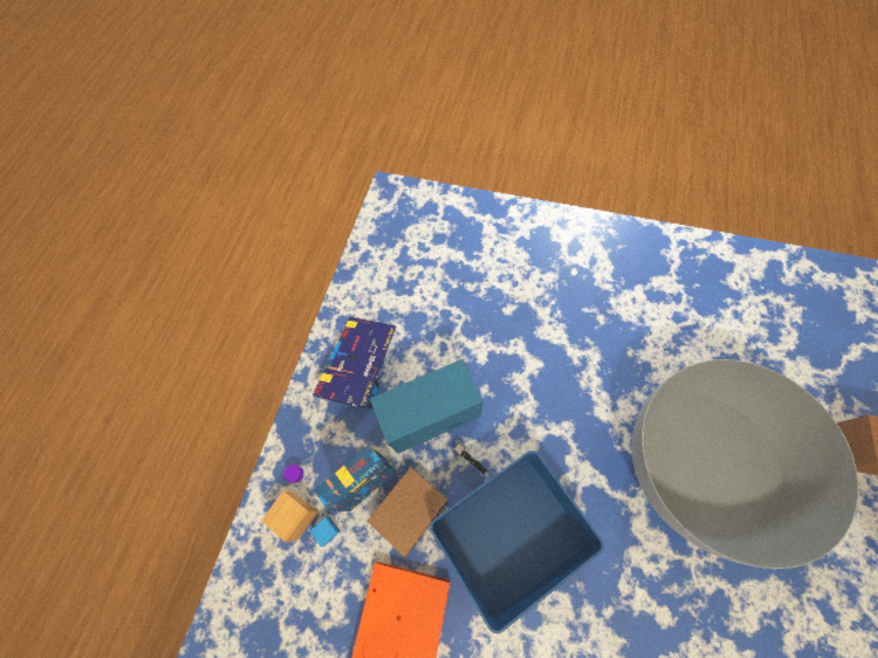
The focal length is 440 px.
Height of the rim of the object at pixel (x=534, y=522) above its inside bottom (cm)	6.5 centimetres
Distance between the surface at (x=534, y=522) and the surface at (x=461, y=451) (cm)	12.0 centimetres
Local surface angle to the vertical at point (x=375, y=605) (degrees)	90 degrees
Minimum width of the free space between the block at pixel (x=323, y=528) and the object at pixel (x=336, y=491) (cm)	2.3 centimetres
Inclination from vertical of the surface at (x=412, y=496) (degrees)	90 degrees
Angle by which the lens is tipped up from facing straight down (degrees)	23 degrees
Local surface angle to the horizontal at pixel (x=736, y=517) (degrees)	0 degrees
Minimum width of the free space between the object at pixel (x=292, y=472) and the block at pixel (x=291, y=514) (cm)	1.2 centimetres
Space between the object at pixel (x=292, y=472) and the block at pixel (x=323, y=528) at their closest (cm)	5.9 centimetres
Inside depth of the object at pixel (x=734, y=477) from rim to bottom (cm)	8.1 centimetres
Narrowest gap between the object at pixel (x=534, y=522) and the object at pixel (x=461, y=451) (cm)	1.0 centimetres
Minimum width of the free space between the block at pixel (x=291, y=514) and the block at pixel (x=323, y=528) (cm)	0.9 centimetres
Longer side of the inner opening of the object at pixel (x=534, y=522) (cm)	14.2 centimetres
